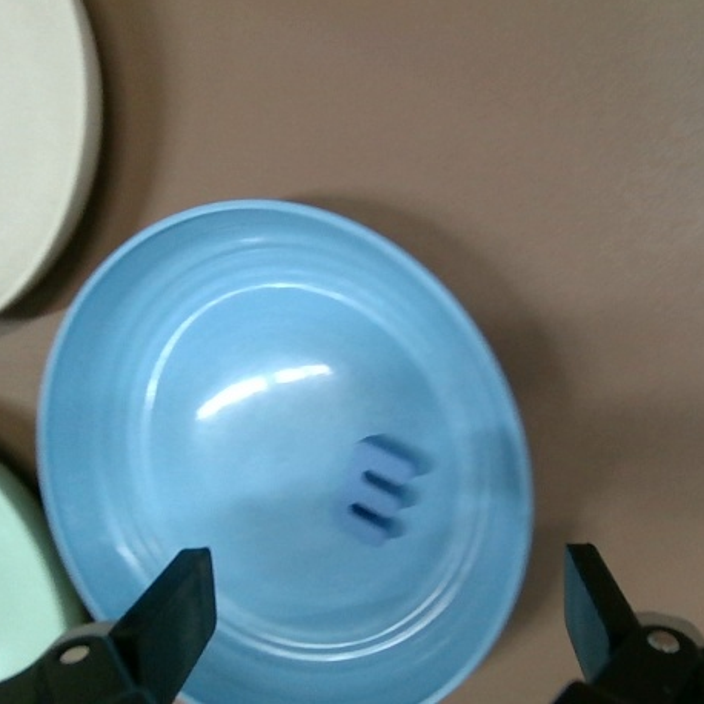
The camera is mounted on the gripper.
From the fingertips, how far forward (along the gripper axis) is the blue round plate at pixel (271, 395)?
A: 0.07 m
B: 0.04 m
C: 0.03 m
A
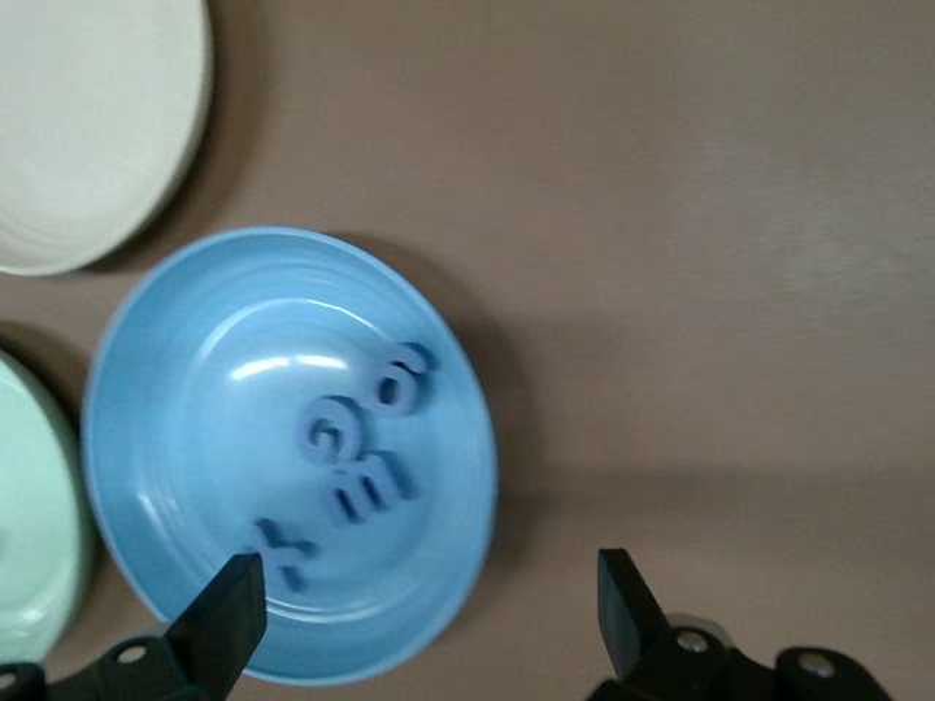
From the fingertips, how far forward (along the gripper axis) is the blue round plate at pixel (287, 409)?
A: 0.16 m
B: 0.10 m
B
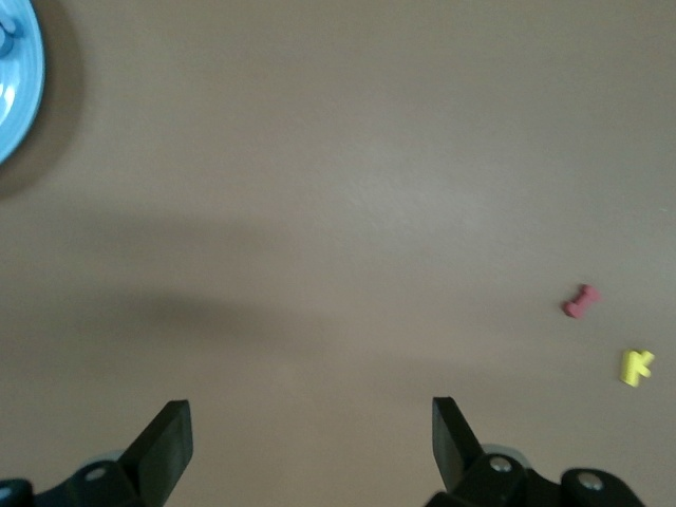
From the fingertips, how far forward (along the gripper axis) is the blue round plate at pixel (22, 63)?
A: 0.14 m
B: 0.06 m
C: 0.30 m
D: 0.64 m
A
